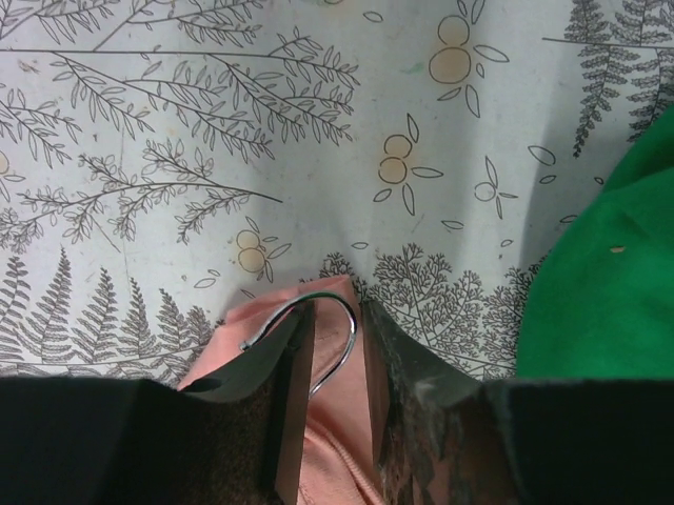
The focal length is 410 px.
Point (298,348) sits 102 mm from the camera.
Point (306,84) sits 136 mm from the camera.
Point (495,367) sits 155 mm from the camera.
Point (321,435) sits 153 mm from the camera.
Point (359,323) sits 153 mm from the camera.
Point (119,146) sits 149 mm from the camera.
